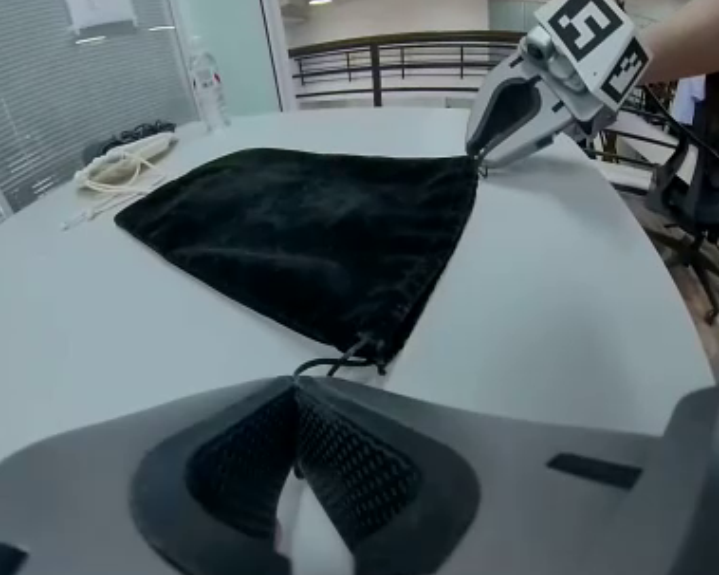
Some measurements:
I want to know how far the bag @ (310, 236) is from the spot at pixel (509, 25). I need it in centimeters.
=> around 601.8cm
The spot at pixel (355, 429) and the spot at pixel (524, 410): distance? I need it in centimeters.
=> around 9.6cm
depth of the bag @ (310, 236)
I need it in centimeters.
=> around 21.9cm
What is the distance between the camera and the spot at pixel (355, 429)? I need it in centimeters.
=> around 7.8cm
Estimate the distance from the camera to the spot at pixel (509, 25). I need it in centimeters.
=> around 352.7cm
